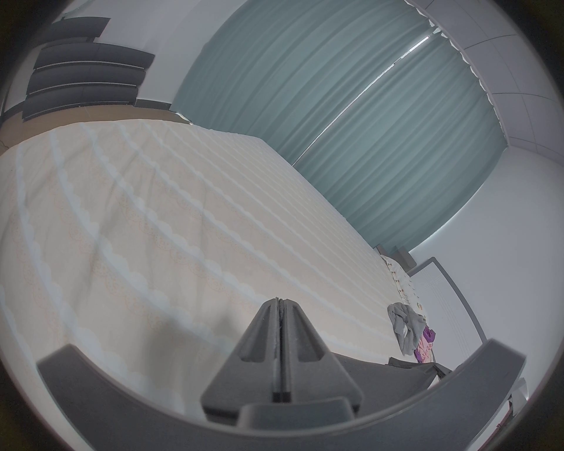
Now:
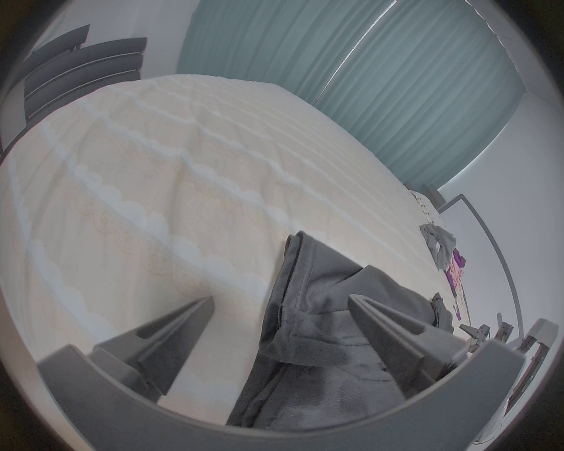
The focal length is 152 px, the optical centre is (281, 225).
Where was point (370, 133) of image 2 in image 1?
[348, 195]
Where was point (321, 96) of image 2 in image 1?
[302, 156]
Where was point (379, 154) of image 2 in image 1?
[354, 217]
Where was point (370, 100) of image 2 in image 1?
[351, 164]
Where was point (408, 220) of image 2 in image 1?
[375, 308]
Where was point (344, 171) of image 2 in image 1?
[301, 276]
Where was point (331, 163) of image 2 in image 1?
[286, 269]
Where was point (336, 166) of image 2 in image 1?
[291, 272]
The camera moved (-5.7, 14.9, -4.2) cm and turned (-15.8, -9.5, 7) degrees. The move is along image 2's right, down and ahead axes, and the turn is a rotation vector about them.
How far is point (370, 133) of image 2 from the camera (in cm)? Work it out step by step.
In image 1: (348, 195)
Lens distortion: too large to triangulate
Estimated depth ~ 119.5 cm
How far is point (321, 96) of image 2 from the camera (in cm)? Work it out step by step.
In image 1: (302, 156)
Lens distortion: too large to triangulate
Estimated depth ~ 107.9 cm
